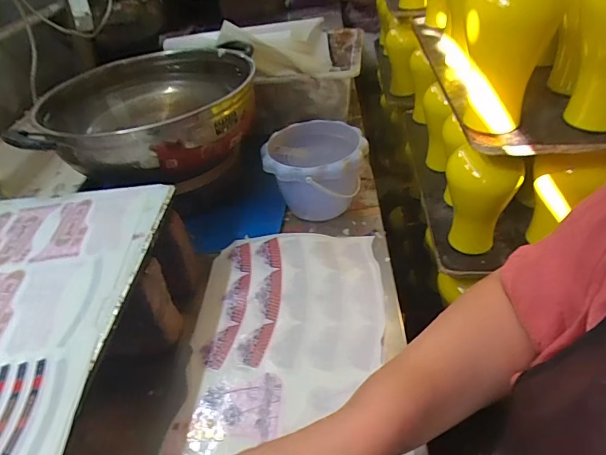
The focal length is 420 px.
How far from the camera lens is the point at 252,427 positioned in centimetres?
43.1

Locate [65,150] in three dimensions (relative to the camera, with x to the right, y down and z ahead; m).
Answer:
(-0.310, -0.100, 0.565)

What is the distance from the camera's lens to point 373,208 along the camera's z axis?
0.707m

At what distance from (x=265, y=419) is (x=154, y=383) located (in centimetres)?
14.3

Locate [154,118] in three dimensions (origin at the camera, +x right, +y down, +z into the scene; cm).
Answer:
(-24.5, -18.0, 71.0)

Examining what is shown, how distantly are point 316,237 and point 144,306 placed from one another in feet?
0.889

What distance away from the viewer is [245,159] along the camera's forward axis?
738mm

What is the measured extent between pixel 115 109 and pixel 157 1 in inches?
15.37

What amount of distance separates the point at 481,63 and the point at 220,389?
1.554ft

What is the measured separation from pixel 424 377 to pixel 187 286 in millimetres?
354

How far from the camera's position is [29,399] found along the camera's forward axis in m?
0.341

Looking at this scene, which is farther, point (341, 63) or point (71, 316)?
point (341, 63)

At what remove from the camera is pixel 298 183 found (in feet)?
2.016

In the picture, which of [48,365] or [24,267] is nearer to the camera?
[48,365]

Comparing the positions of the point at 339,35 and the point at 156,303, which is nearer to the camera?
the point at 156,303

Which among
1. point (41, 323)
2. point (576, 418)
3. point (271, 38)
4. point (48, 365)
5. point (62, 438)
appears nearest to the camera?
point (576, 418)

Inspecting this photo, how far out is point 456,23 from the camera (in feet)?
2.334

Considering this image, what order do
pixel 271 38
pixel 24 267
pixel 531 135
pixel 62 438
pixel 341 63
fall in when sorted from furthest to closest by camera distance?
1. pixel 341 63
2. pixel 271 38
3. pixel 531 135
4. pixel 24 267
5. pixel 62 438

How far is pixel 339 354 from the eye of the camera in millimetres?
485

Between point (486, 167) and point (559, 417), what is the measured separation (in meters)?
0.417

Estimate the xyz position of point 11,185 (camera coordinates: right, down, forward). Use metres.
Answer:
(-0.525, -0.076, 0.783)

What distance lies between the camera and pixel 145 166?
585 mm

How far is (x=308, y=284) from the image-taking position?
1.866ft
